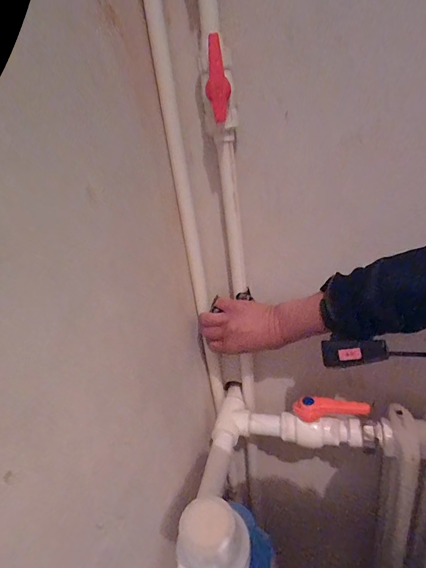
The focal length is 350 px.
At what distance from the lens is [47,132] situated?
0.431 m

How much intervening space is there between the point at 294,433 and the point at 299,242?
0.291 meters

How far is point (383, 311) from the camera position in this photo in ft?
1.167

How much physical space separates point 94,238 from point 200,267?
0.522 feet

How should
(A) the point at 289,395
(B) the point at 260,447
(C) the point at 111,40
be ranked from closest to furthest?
1. (C) the point at 111,40
2. (A) the point at 289,395
3. (B) the point at 260,447

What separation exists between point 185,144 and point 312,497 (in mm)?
721

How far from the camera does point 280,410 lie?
0.616 meters

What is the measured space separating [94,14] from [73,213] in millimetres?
231

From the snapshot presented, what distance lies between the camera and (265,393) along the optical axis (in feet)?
2.024

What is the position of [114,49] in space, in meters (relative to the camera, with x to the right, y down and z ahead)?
(-0.114, -0.272, 0.402)

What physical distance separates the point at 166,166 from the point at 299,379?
1.340 feet

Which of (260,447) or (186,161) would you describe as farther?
(260,447)

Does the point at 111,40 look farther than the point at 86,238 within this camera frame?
No

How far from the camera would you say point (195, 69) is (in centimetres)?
41.7

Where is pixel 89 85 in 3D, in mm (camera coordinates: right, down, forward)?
(-148, -237, 413)

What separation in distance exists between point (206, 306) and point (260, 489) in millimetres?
456

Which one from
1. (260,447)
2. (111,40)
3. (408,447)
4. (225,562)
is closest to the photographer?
(225,562)

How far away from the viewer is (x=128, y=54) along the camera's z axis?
407 mm

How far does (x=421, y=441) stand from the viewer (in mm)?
474

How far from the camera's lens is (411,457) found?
46.1 centimetres

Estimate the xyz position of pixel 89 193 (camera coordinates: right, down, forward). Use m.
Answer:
(-0.170, -0.124, 0.475)

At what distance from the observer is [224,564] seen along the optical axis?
0.259m

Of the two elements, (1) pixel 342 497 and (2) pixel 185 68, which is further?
(1) pixel 342 497
